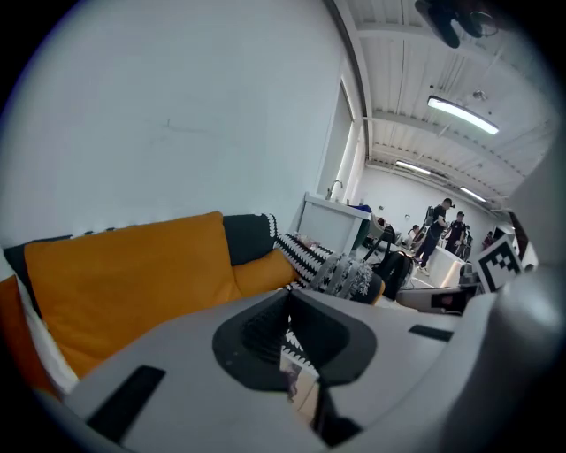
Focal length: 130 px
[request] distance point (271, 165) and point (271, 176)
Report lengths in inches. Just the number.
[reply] 2.2
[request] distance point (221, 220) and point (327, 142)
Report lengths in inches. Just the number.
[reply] 48.1
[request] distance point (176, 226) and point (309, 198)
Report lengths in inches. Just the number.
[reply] 37.2
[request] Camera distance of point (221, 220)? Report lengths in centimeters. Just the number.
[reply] 39.6
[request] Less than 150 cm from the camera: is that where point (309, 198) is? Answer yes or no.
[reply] yes
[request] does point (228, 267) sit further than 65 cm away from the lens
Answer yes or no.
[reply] no
